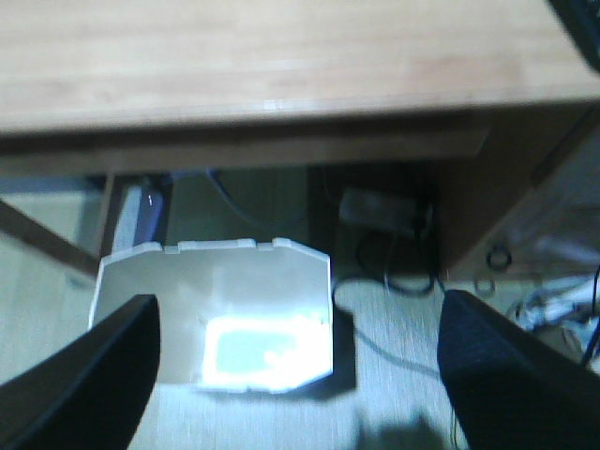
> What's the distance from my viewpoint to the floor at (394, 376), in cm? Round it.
Roughly 98 cm from the viewpoint.
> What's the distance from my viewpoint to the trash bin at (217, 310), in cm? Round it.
Roughly 84 cm from the viewpoint.
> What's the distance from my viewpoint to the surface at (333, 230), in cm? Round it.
Roughly 111 cm from the viewpoint.
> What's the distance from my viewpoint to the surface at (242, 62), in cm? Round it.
Roughly 41 cm from the viewpoint.
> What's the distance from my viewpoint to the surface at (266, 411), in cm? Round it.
Roughly 96 cm from the viewpoint.
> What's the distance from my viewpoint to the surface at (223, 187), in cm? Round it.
Roughly 118 cm from the viewpoint.
